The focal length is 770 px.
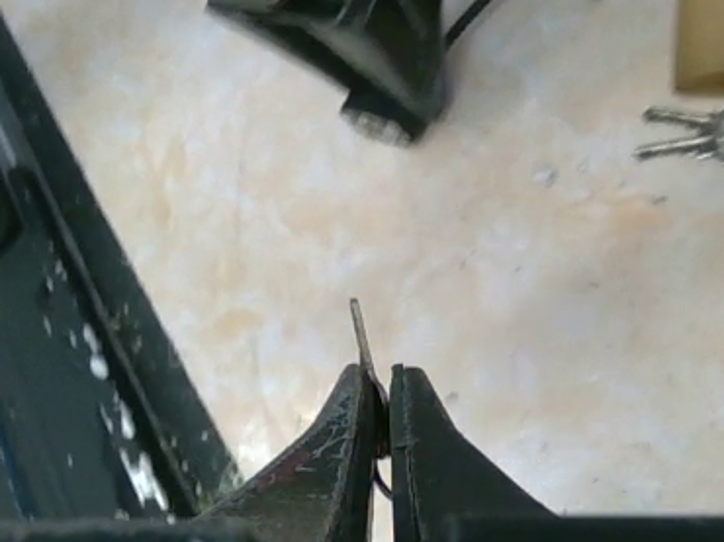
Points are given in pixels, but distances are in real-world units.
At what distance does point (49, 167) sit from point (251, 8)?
214mm

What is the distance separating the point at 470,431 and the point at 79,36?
0.328 meters

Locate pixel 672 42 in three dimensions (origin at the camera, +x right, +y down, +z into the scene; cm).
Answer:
(11.7, -8.6, 28.2)

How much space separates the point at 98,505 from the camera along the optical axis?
325 mm

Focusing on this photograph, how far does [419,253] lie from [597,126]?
0.083 meters

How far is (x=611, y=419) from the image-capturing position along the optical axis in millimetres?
247

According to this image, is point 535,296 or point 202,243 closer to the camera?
point 535,296

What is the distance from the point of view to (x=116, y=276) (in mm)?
373

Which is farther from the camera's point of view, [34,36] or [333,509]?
[34,36]

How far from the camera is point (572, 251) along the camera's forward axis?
0.272m

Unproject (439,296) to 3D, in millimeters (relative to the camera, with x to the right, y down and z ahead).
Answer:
(30, 10, 290)

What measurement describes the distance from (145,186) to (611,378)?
241 millimetres

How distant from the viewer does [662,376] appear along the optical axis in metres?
0.244

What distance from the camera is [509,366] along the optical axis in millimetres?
268

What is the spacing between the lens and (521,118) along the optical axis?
0.985ft

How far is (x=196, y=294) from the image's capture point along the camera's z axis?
34.3cm

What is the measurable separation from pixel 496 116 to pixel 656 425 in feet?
0.446

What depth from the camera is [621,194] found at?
0.271m

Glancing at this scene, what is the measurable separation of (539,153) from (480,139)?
26mm

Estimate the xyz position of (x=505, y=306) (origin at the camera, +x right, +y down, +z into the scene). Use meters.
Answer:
(0.053, 0.013, 0.277)

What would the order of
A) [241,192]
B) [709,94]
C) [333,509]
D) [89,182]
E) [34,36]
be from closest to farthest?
[333,509] < [709,94] < [241,192] < [89,182] < [34,36]

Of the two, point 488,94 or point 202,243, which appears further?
point 202,243

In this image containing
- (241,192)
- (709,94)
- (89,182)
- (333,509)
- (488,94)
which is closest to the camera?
(333,509)
